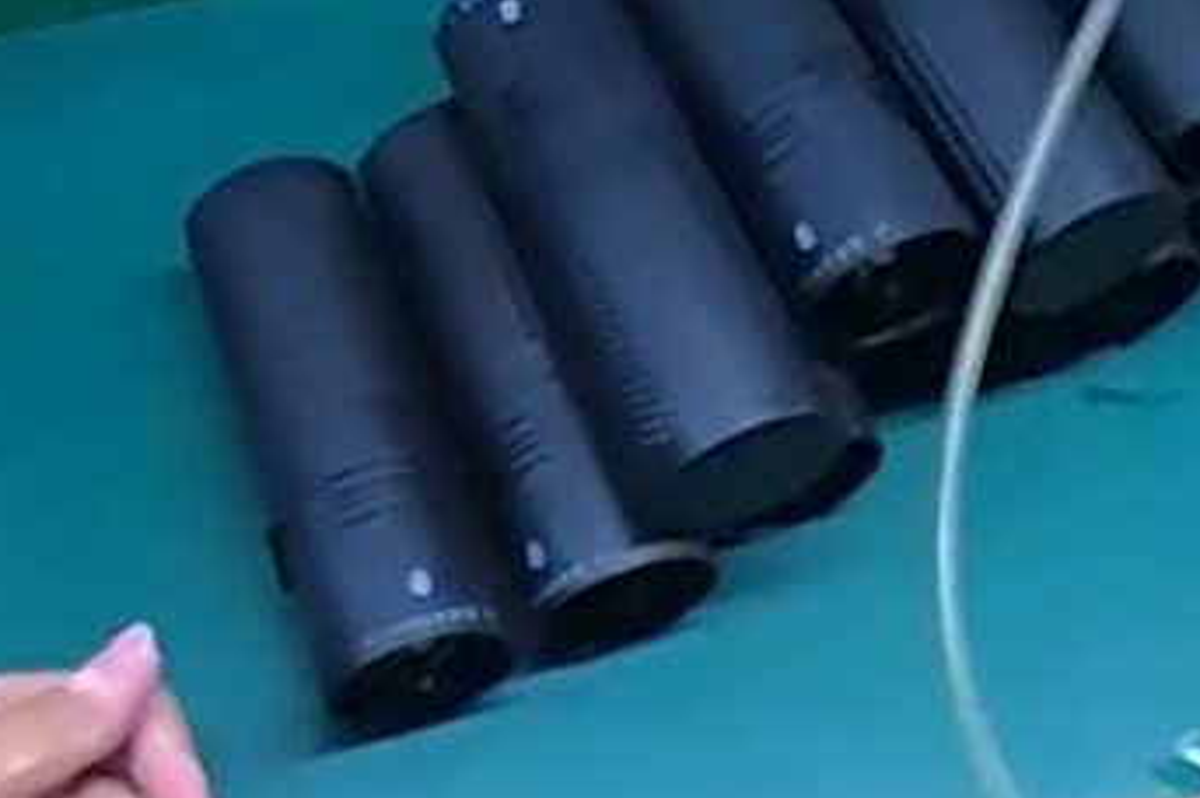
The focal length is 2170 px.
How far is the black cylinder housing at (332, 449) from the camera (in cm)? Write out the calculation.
Edge pixels: (239, 168), (442, 718)
Actual span ≈ 16.9 cm
Span in pixels = √((442 - 239)² + (718 - 168)²) = 586 px
Depth = focal length × actual span / span in pixels = 2170 × 16.9 / 586 = 62.6 cm
